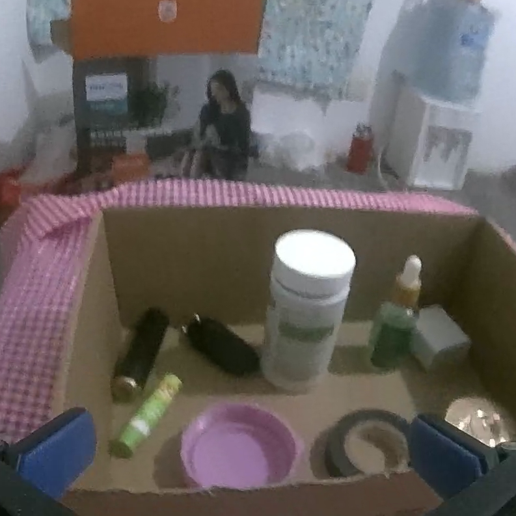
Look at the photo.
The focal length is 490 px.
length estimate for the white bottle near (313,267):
114 mm
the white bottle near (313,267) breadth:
47 mm
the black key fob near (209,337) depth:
366 mm
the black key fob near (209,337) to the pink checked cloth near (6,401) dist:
158 mm
